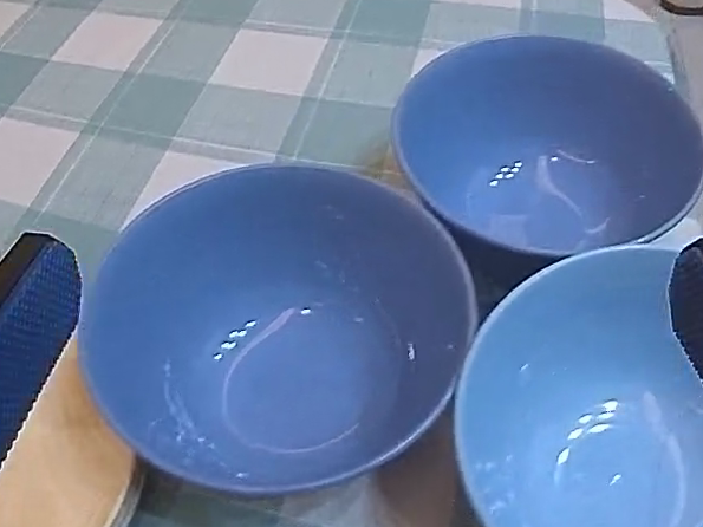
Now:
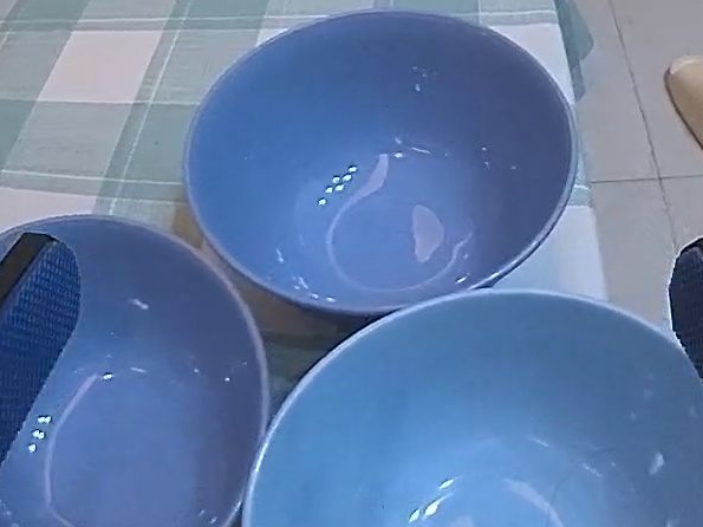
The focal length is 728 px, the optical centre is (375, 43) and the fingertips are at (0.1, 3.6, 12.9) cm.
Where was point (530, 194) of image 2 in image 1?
[659, 198]
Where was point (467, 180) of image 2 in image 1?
[608, 184]
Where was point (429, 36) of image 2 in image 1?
[585, 59]
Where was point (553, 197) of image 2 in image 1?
[678, 204]
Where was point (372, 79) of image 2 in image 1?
[534, 92]
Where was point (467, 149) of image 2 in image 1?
[609, 159]
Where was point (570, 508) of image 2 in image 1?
[686, 441]
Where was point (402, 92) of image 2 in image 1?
[559, 105]
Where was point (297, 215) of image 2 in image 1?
[468, 197]
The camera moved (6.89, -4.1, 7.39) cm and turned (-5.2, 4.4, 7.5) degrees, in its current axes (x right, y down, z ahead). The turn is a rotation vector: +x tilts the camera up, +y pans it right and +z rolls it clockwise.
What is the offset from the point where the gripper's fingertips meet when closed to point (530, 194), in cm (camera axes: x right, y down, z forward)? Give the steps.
In image 1: (659, 198)
Lens distortion: large, but it mostly cancels out here
Corrected for the turn = (659, 198) rotated by (5.2, -4.4, -7.5) degrees = (606, 94)
Parallax in y = 94 - 194 = -100 px
Pixels from centre = 94 - 43 = 51 px
Depth = (focal length * move down - pixels from centre * move ahead) / parallax = (728 * (-4.1) - 51 * 7.39) / (-100) = (-2984.8 - 376.89) / (-100) = -3361.69 / (-100) = 33.6 cm
Right of the camera ≈ 7.4 cm
Down from the camera ≈ 7.2 cm
Offset = (right, down, depth) - fingertips = (7.4, 7.2, 33.6) - (0.1, 3.6, 12.9) = (7.3, 3.6, 20.7) cm
Between the fingers? no
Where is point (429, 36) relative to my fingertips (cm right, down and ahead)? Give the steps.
In image 1: (585, 59)
Lens distortion: too large to triangulate
Estimated depth ≈ 37.6 cm
Right of the camera = (x - centre x) * depth / focal length = (429 - 375) * 37.6 / 728 = 2.8 cm
Down from the camera = (y - centre y) * depth / focal length = (36 - 43) * 37.6 / 728 = -0.4 cm
Offset = (right, down, depth) - fingertips = (2.8, -0.4, 37.6) - (0.1, 3.6, 12.9) = (2.7, -4.0, 24.7) cm
Between the fingers? no
